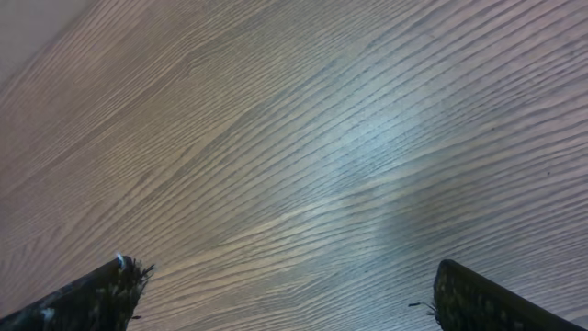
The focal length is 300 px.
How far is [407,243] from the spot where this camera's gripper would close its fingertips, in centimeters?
21.4

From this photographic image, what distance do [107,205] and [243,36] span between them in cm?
28.6

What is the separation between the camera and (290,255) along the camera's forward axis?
314 mm

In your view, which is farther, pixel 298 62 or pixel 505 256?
pixel 298 62

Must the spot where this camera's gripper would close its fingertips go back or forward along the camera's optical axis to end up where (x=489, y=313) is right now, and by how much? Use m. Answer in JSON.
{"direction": "back", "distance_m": 0.025}

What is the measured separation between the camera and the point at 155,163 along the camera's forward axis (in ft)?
1.223

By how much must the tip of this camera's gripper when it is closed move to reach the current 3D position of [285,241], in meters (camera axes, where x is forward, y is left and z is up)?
(0.221, 0.006, -0.047)

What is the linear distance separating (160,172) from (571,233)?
412 millimetres

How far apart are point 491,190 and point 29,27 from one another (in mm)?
644

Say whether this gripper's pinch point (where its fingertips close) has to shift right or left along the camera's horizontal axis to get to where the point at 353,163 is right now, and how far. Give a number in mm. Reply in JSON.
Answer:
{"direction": "right", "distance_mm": 61}

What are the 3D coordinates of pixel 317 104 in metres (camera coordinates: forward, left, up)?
(0.305, -0.027, 0.061)

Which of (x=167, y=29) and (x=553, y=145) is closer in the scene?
(x=553, y=145)

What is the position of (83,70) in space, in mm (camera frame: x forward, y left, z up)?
(416, 294, 133)

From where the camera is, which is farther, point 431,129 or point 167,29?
point 167,29

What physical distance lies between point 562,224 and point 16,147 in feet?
2.269

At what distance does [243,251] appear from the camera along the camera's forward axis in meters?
0.332

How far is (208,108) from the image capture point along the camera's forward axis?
13.70 inches

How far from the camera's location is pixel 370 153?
28.7 cm

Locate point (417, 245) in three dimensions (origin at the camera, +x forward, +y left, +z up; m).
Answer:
(0.273, -0.116, -0.074)

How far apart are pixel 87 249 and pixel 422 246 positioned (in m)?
0.430

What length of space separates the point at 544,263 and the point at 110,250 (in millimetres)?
477

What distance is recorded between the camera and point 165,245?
368 millimetres

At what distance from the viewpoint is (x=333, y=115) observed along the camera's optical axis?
299 millimetres

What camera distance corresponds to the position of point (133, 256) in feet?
1.261

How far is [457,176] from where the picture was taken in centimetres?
26.2
